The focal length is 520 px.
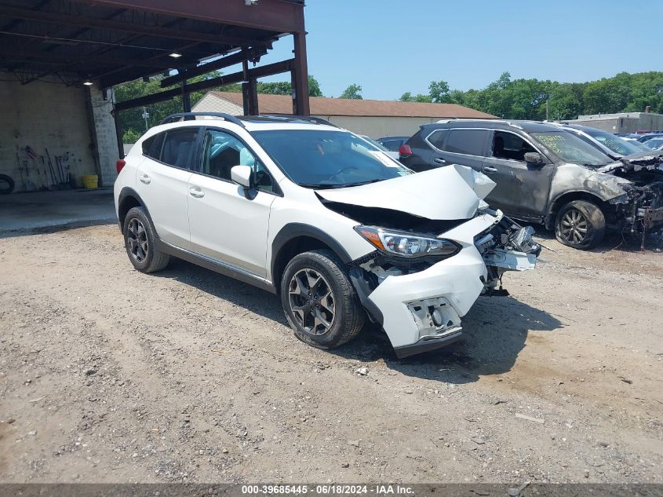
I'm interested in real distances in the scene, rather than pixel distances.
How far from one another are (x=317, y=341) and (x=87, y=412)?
5.67ft

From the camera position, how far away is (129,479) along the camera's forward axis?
2.77 m

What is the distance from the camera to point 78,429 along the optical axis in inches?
127

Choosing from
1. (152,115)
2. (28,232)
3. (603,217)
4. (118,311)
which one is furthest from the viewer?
(152,115)

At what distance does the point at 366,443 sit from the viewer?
3.08 meters

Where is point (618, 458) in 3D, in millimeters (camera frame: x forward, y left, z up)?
(2924, -1615, -1182)

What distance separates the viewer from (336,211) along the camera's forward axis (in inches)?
163

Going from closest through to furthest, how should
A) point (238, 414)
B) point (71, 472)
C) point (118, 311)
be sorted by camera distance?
point (71, 472) < point (238, 414) < point (118, 311)

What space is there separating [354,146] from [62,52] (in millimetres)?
15509

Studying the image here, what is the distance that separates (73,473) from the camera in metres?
2.82

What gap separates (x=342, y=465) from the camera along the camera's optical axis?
2893 mm

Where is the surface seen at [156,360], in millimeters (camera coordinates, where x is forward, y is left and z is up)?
(4125, 1388, -890)

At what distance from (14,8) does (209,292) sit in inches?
351

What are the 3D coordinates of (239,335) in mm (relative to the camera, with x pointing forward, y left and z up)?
(4617, 815, -773)

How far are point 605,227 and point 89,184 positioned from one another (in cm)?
1901

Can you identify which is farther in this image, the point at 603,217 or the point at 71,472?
the point at 603,217

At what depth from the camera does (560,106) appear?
261ft

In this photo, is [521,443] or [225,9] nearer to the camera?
[521,443]

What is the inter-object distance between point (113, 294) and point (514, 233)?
424 centimetres

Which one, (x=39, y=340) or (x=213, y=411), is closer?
(x=213, y=411)

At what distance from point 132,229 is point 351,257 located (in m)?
3.62

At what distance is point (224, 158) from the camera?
5.19m

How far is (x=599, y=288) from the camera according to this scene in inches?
243
